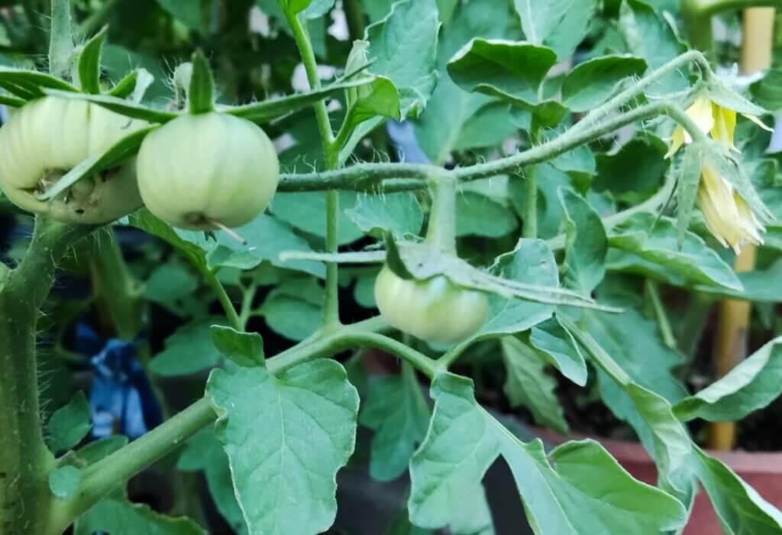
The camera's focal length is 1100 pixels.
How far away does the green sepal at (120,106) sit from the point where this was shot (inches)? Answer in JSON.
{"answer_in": 9.3}

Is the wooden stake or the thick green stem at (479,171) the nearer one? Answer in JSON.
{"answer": "thick green stem"}

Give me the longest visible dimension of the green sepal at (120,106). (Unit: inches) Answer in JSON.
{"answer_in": 1.1}

